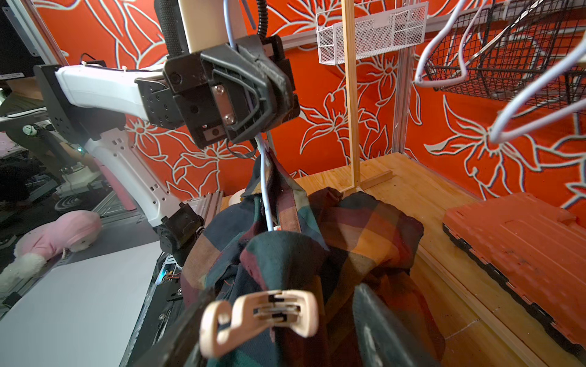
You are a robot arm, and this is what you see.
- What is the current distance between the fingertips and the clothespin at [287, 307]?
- 0.8 centimetres
